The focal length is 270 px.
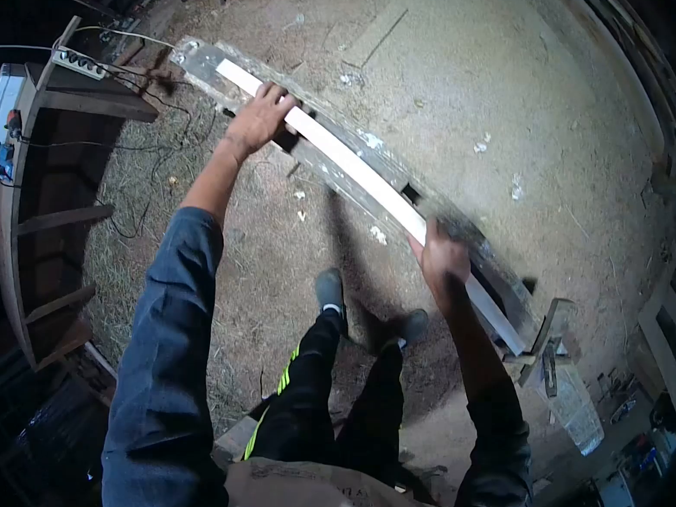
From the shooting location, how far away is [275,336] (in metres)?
1.232

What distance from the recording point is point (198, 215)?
0.936 feet

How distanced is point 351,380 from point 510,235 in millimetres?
991

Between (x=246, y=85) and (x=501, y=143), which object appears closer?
(x=246, y=85)

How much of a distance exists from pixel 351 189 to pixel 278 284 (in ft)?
2.420

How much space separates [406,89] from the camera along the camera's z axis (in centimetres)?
85.8

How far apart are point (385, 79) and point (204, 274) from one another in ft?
3.168

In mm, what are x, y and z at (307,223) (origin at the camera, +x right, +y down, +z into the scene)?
(-122, -120, 1082)

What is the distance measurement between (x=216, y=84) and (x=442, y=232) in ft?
1.964

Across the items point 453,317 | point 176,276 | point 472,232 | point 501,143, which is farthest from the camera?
point 501,143

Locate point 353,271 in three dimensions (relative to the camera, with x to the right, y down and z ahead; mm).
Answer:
(63, 74, 1112)

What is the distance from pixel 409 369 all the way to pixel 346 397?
36.3 centimetres

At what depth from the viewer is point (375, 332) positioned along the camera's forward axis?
1.155 m

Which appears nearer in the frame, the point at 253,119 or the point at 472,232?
the point at 253,119

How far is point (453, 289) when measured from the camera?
1.276ft

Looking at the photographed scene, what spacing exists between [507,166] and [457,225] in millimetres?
623

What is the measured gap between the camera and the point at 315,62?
88.4 cm

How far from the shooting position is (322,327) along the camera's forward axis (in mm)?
981

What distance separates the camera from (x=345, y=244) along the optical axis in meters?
1.090

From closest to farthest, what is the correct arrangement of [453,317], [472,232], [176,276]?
[176,276] → [453,317] → [472,232]

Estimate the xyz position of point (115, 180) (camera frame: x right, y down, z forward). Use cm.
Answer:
(-124.7, -42.4, 107.7)

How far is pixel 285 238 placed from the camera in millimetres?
1105

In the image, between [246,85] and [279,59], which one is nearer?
[246,85]
